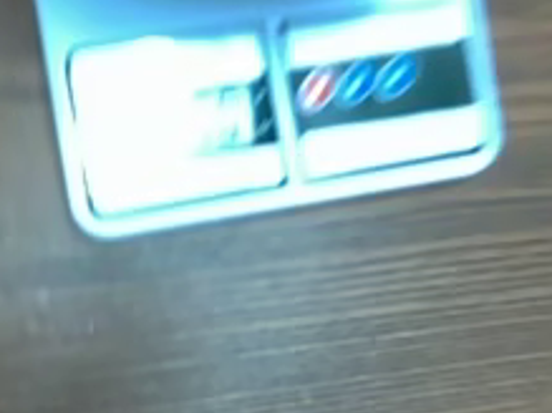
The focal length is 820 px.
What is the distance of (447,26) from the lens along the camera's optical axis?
29.3 centimetres

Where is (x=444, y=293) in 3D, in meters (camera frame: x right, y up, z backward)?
(0.060, -0.031, -0.301)

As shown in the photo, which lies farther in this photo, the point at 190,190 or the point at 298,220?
the point at 298,220

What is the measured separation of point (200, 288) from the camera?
28.5 centimetres

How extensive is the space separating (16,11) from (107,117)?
5.7 cm

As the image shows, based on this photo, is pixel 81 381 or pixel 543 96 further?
pixel 543 96

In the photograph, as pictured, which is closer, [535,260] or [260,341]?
[260,341]

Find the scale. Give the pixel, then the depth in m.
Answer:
[276,119], 0.280 m

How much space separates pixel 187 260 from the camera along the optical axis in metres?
0.286

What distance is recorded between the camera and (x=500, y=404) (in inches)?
11.79

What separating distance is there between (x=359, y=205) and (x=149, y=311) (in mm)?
84

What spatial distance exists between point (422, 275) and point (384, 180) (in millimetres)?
39

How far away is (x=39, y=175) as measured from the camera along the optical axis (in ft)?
0.921

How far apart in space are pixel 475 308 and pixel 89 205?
0.469 ft

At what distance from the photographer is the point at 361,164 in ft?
0.940

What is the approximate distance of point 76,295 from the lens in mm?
277

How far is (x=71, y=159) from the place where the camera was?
10.51 inches

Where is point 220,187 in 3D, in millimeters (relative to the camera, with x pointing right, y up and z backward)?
(-19, 6, -276)
